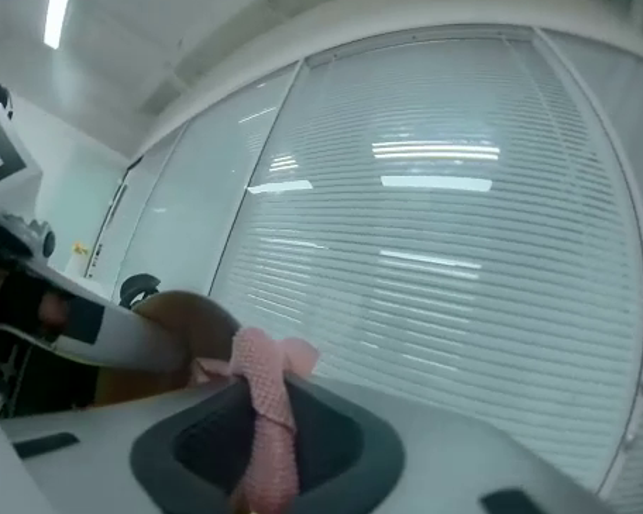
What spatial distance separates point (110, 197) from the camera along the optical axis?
1.88 metres

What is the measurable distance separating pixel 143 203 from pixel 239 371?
1624 mm

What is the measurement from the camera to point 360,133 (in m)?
0.57

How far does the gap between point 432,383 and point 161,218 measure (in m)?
1.24

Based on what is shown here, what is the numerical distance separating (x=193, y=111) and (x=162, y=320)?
1.86 m

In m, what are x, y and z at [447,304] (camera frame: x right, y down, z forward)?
(0.229, 0.082, 0.365)

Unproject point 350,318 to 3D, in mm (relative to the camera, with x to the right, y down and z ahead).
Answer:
(60, 123, 421)

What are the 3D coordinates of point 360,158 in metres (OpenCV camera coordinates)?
(0.107, -0.257, 0.543)

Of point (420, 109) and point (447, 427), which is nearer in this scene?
point (447, 427)

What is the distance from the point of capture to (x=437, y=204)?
1.409 ft

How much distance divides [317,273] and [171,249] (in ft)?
2.22

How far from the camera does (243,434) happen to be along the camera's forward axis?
0.225 feet

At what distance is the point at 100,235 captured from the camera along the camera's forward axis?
5.469ft

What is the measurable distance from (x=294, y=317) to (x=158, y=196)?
1175mm

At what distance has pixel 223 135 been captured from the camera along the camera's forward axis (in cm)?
90.6

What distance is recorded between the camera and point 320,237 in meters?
0.51

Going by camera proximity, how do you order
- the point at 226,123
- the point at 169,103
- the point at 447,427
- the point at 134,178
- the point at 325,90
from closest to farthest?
the point at 447,427 → the point at 325,90 → the point at 226,123 → the point at 134,178 → the point at 169,103

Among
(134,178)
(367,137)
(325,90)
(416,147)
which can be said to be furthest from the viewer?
(134,178)

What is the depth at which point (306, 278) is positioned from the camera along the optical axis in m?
0.49

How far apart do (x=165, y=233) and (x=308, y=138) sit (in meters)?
0.76

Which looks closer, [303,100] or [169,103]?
[303,100]

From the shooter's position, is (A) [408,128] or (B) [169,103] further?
(B) [169,103]

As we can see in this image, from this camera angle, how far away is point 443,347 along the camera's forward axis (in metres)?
0.34
